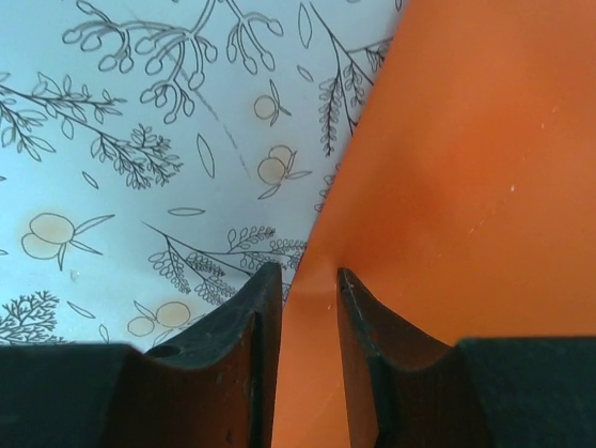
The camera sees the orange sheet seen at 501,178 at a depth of 6.1 inches.
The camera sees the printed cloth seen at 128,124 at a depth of 4.5 inches.
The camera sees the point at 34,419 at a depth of 1.2 inches.
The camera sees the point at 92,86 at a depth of 4.2 inches.
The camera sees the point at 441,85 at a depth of 5.5 inches.
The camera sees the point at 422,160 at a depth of 5.9 inches.
